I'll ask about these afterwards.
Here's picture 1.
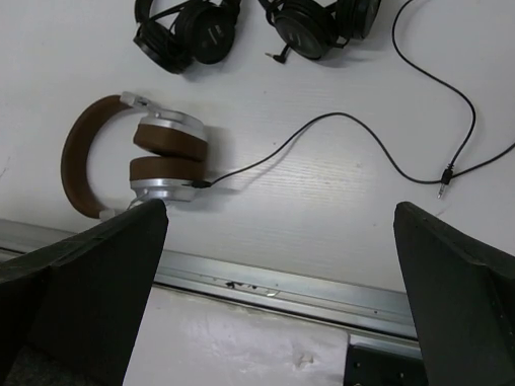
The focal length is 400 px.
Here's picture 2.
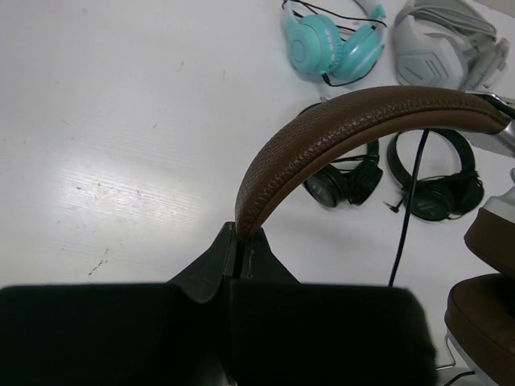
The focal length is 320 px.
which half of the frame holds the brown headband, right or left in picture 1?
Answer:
Left
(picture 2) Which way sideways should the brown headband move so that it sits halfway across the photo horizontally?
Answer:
Left
